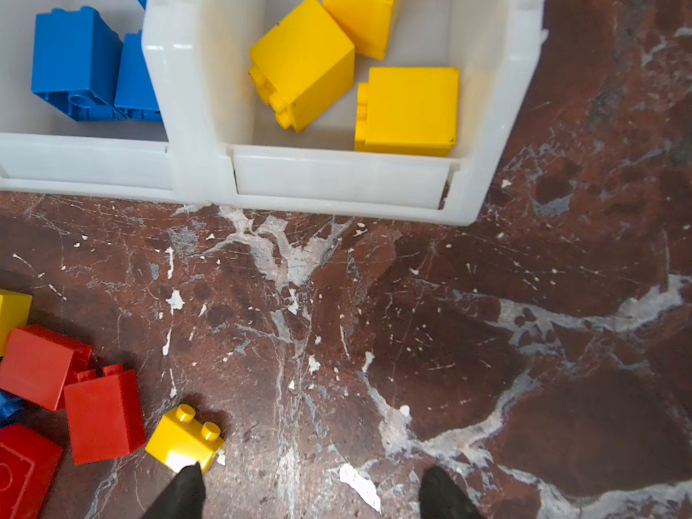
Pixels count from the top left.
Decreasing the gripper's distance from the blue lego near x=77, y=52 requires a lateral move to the left.
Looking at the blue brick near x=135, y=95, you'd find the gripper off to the right in this shot.
